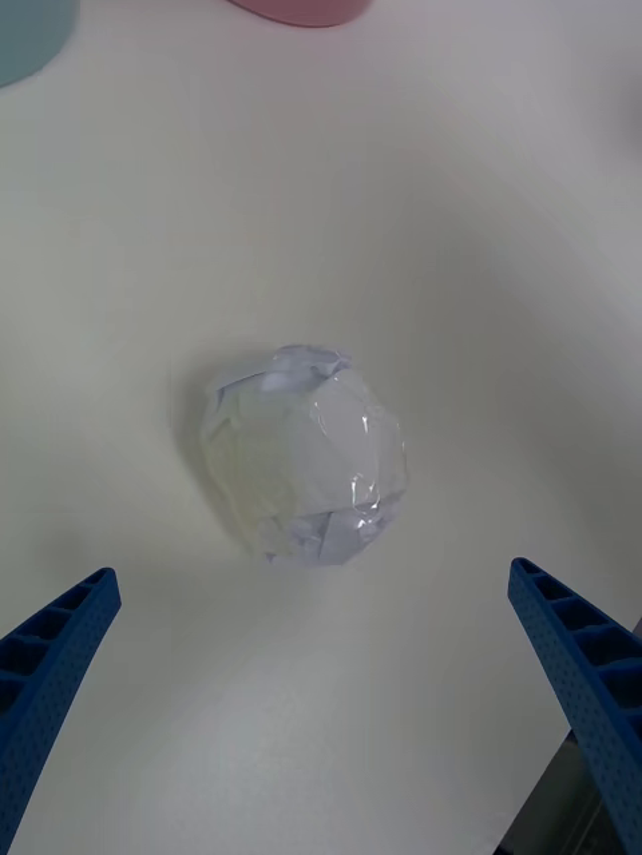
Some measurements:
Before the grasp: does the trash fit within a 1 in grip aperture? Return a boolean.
false
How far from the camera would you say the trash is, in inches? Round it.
6 in
